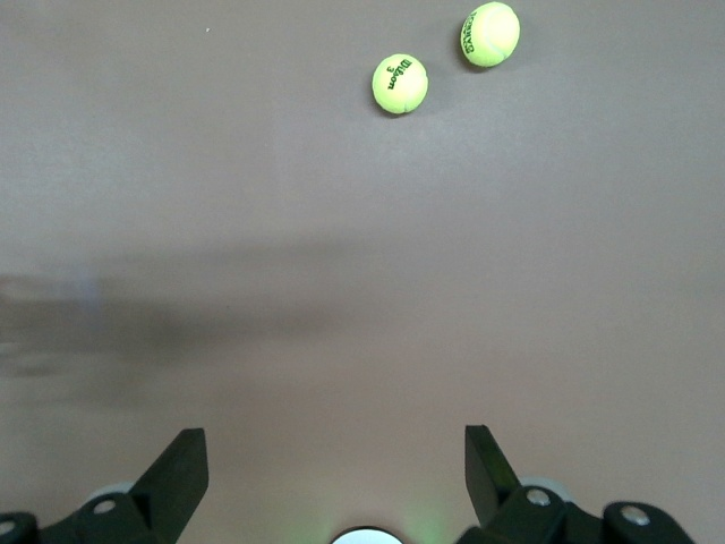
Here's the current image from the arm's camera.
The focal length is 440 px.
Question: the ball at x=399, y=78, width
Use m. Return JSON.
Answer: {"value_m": 0.067}

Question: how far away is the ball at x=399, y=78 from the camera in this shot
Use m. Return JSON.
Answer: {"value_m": 0.516}

